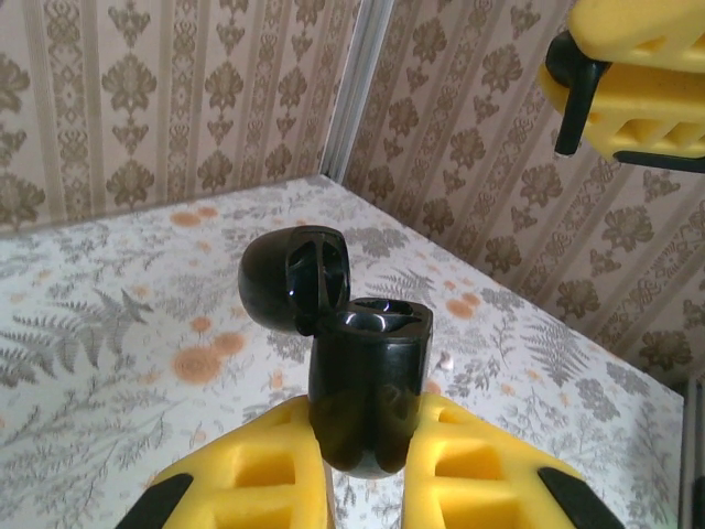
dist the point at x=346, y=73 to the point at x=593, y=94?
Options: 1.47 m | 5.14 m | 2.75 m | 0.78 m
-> 0.78 m
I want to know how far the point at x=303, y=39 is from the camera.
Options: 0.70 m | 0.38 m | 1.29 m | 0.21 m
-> 0.70 m
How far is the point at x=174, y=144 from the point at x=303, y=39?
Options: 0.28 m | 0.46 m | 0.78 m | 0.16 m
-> 0.28 m
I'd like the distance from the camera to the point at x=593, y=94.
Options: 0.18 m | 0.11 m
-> 0.11 m
